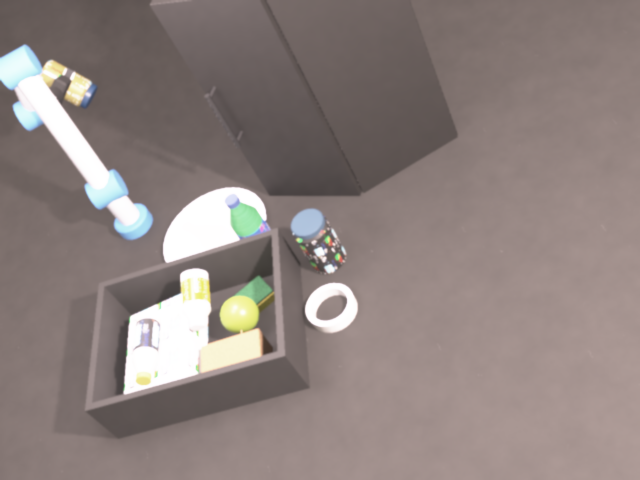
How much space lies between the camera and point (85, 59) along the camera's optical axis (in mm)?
2632

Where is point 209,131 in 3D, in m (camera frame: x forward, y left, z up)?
(2.216, 0.274, 0.269)

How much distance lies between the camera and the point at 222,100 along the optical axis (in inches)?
69.45

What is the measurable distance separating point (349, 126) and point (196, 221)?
0.463 m

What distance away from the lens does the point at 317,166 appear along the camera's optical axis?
185.1 centimetres

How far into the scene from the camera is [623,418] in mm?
1404

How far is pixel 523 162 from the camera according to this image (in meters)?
1.792

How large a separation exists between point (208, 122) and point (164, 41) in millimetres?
432

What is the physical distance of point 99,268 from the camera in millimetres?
2057

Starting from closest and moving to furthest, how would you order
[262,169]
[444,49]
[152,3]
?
[152,3] → [262,169] → [444,49]

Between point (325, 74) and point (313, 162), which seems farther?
point (313, 162)

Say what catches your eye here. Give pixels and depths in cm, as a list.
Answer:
- jar (77, 87): 212.1 cm

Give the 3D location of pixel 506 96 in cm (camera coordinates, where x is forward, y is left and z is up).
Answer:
(192.0, -40.0, 30.8)

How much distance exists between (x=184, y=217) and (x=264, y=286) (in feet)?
1.125

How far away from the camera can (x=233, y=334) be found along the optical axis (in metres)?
1.790

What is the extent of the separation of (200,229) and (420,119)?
21.78 inches

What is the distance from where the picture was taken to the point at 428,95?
5.885ft

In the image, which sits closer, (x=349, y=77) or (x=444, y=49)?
(x=349, y=77)
